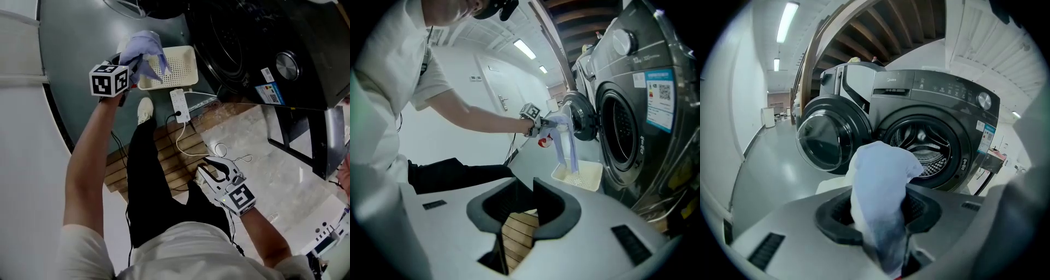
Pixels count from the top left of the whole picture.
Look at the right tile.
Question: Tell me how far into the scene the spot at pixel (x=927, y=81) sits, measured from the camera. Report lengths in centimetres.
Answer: 24.2

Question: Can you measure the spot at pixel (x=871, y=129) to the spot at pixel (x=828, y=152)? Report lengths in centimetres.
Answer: 22.8

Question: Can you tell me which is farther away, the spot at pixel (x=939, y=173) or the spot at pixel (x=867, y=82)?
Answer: spot at pixel (x=867, y=82)

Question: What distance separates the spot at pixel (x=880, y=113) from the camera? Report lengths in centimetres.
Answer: 38.8

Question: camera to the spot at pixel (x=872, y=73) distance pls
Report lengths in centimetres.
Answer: 53.6

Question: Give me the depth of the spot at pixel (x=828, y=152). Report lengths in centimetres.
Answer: 35.1

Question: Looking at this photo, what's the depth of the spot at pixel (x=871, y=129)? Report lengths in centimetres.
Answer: 40.1

